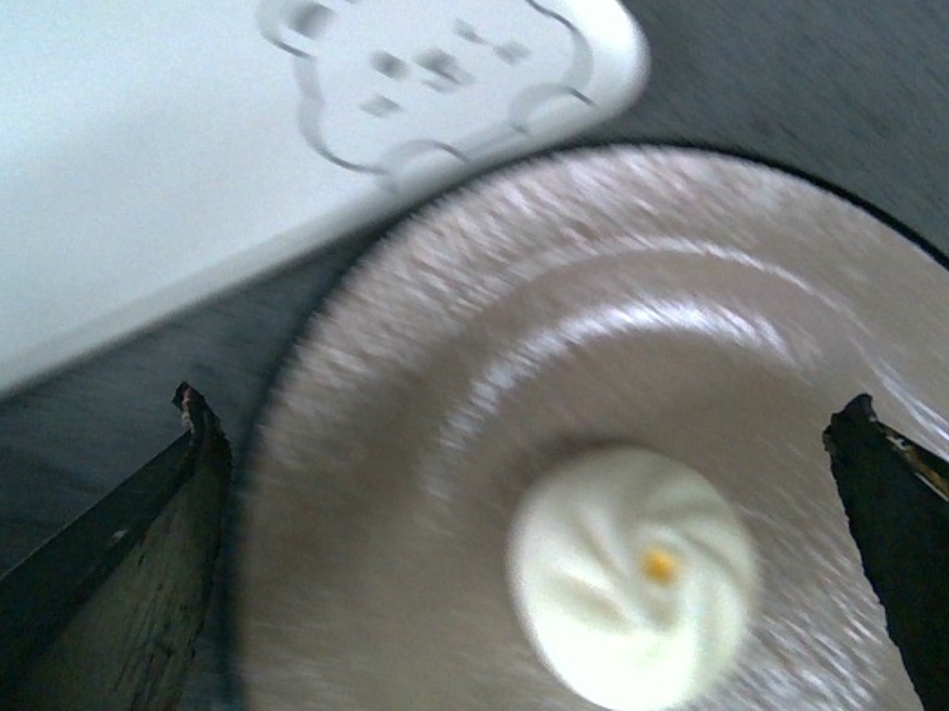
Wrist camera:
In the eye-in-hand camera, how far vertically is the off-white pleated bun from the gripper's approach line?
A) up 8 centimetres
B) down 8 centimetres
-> B
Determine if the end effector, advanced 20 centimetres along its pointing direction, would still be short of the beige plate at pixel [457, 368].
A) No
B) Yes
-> A
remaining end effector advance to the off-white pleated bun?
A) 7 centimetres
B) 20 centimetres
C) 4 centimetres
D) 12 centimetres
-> C
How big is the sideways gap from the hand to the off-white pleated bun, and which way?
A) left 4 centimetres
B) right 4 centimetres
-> B
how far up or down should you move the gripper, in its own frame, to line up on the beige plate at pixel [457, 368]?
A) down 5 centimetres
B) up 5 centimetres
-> A
